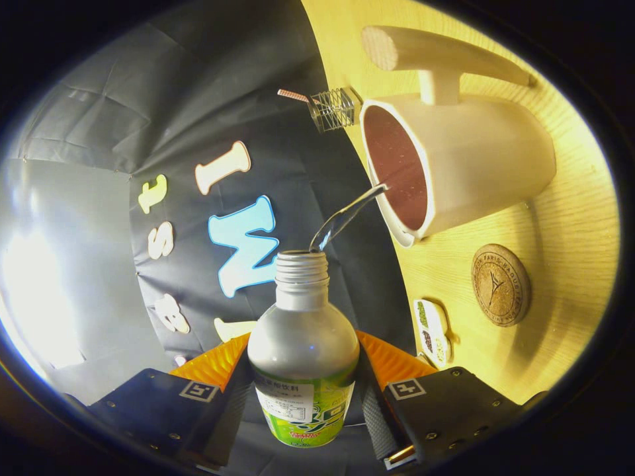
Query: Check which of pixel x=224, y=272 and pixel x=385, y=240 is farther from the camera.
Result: pixel x=224, y=272
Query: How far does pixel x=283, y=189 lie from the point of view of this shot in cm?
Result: 68.4
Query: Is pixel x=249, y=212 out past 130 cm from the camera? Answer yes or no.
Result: no
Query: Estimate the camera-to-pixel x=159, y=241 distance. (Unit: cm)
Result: 83.9
